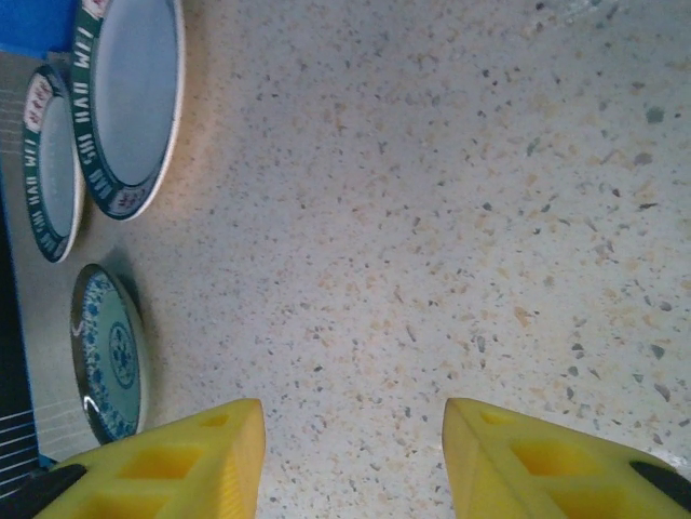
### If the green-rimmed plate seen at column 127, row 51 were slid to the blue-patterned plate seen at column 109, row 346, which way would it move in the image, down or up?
down

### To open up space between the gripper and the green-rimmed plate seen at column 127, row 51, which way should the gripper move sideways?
right

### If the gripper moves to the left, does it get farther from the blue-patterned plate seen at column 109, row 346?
nope

